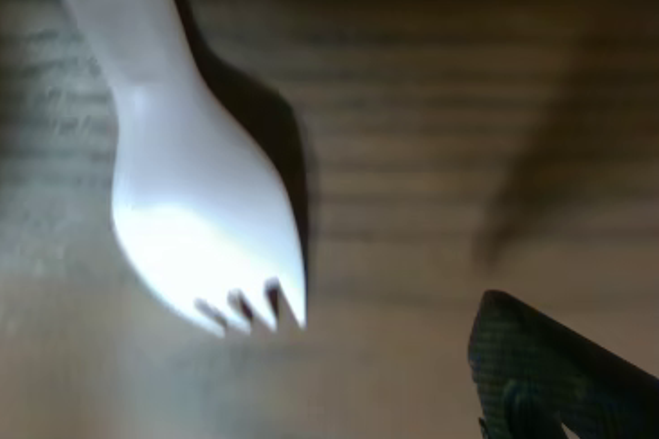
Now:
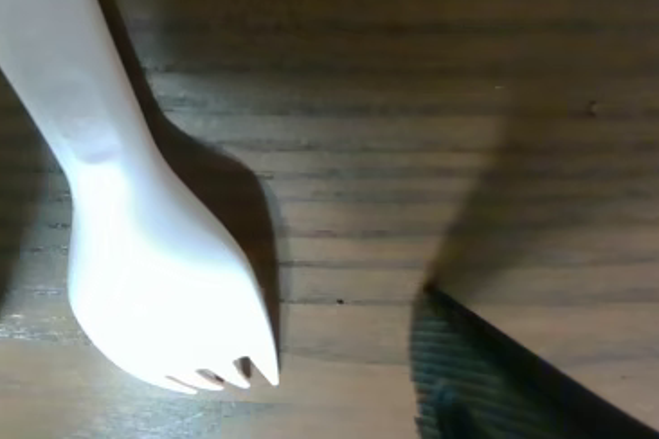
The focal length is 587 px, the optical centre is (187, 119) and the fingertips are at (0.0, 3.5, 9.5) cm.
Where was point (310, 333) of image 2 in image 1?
[341, 272]
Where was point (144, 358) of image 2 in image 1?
[180, 282]
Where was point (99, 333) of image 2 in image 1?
[139, 253]
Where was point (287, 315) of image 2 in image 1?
[316, 253]
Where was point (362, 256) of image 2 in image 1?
[402, 192]
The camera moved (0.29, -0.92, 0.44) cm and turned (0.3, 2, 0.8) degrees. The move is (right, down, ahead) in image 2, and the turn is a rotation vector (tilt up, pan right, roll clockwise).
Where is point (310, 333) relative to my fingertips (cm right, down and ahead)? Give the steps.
Same point in image 1: (341, 272)
Lens distortion: small
Corrected for the turn = (341, 272) rotated by (-0.3, -2, -0.8) degrees = (322, 272)
Shift in y = 272 - 333 = -61 px
Pixels from centre = 272 - 119 = 153 px
Depth = (focal length * move down - pixels from centre * move ahead) / shift = (587 * (-0.92) - 153 * 0.44) / (-61) = (-540.04 - 67.32) / (-61) = -607.36 / (-61) = 10.0 cm
Right of the camera = (x - centre x) * depth / focal length = (310 - 187) * 10.0 / 587 = 2.1 cm
Down from the camera = (y - centre y) * depth / focal length = (333 - 119) * 10.0 / 587 = 3.6 cm
Offset = (right, down, depth) - fingertips = (2.1, 3.6, 10.0) - (0.0, 3.5, 9.5) = (2.1, 0.1, 0.5) cm
Is that point where the fingertips would close? maybe
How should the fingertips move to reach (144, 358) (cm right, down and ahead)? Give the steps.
Same point in image 1: (180, 282)
Lens distortion: small
Corrected for the turn = (180, 282) rotated by (-0.3, -2, -0.8) degrees = (162, 286)
Shift in y = 286 - 358 = -72 px
Pixels from centre = 286 - 119 = 167 px
Depth = (focal length * move down - pixels from centre * move ahead) / shift = (587 * (-0.92) - 167 * 0.44) / (-72) = (-540.04 - 73.48) / (-72) = -613.52 / (-72) = 8.5 cm
Right of the camera = (x - centre x) * depth / focal length = (144 - 187) * 8.5 / 587 = -0.6 cm
Down from the camera = (y - centre y) * depth / focal length = (358 - 119) * 8.5 / 587 = 3.5 cm
Offset = (right, down, depth) - fingertips = (-0.6, 3.5, 8.5) - (0.0, 3.5, 9.5) = (-0.6, 0.0, -1.0) cm
Is that point where the fingertips would close? yes
